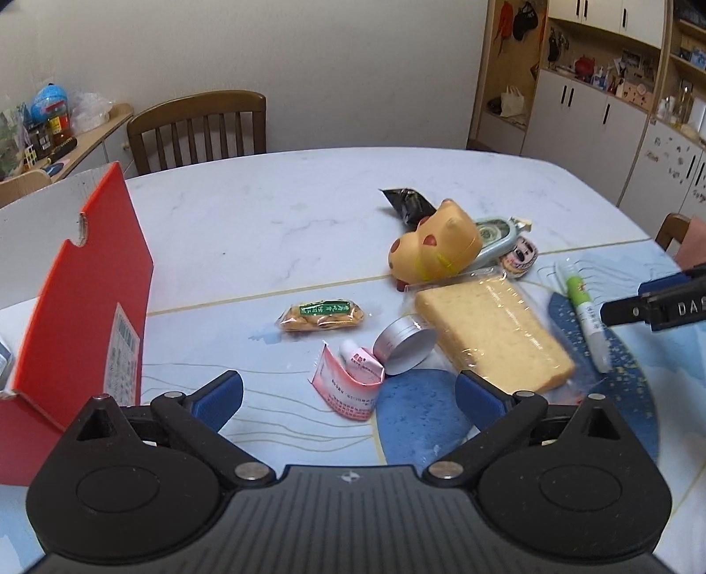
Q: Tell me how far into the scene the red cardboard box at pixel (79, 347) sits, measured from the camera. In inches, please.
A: It's roughly 5 in from the lens.
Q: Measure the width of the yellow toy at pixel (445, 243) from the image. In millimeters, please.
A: I'd say 42 mm.
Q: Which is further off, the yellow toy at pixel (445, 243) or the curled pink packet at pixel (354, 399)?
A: The farther one is the yellow toy.
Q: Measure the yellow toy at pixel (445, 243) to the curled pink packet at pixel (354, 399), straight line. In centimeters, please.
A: Close to 12 cm.
